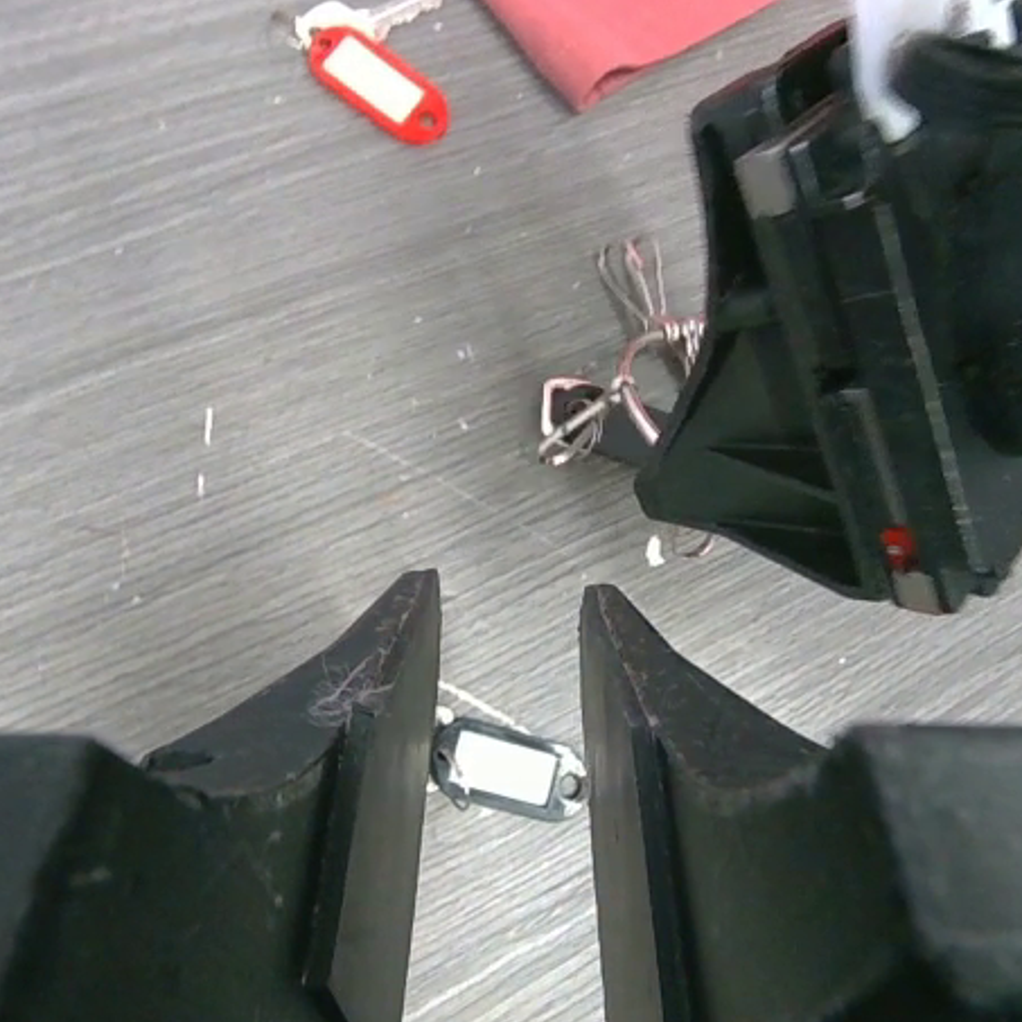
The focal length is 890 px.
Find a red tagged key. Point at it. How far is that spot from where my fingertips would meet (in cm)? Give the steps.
Where the fingertips would meet: at (506, 596), depth ~ 14.9 cm
Red tagged key: at (350, 64), depth ~ 27.7 cm
Ahead = object depth - fingertip depth = 27.7 - 14.9 = 12.8 cm
Right of the fingertips ~ -5.1 cm
Down from the fingertips ~ -15.3 cm
Total distance = sqrt(ahead**2 + right**2 + down**2) = sqrt(12.8**2 + (-5.1)**2 + (-15.3)**2) = 20.6 cm
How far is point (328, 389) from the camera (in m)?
0.26
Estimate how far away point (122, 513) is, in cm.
24.1
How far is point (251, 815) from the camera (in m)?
0.05
